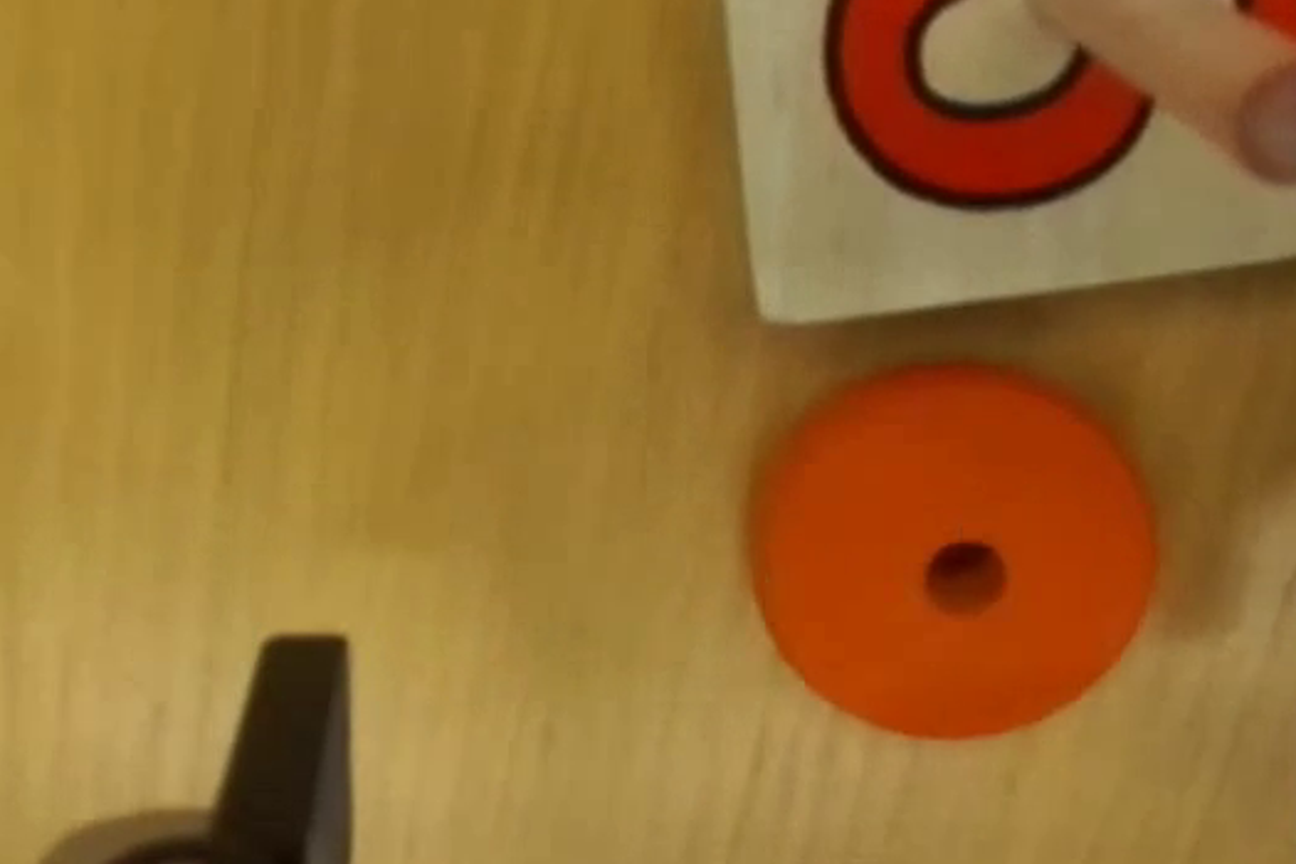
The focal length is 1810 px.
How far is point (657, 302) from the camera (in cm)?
16.6
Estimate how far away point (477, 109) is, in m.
0.160
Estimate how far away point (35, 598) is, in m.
0.179
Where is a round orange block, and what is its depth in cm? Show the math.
Location: (954, 534)
Endpoints: (754, 551), (1154, 551)
Size in the image = 1154 − 754 = 400 px
Actual size ≈ 3.6 cm
Depth = focal length × actual size ÷ size in the image = 1810 × 3.6 ÷ 400 = 16.3 cm
